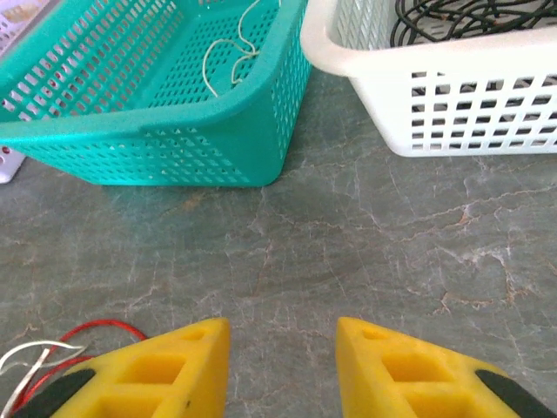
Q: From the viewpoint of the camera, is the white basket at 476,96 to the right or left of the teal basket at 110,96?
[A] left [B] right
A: [B] right
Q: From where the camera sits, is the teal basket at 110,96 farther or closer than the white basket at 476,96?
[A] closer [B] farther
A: [B] farther
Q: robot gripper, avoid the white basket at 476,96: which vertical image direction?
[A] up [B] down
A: [B] down
